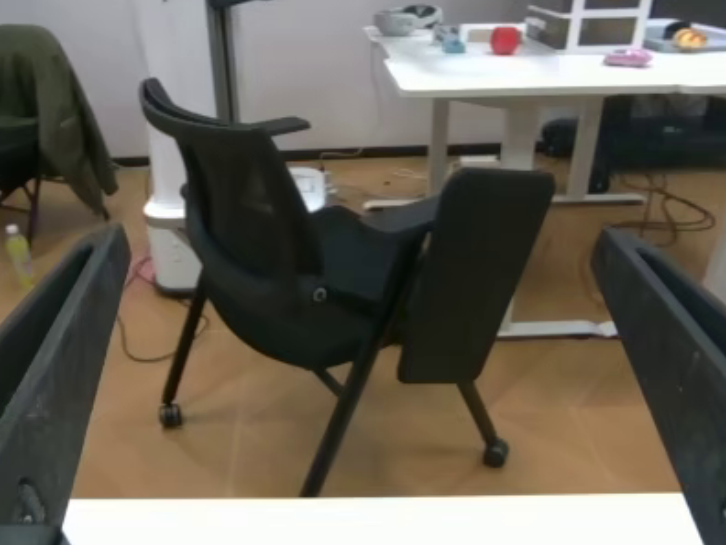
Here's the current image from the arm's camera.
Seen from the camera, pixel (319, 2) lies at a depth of 107 inches.
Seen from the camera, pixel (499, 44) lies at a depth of 64 inches.
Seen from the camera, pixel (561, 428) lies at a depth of 54 inches.
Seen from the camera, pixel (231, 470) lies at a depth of 49 inches.
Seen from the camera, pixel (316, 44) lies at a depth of 111 inches.
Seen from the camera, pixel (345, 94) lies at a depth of 117 inches.
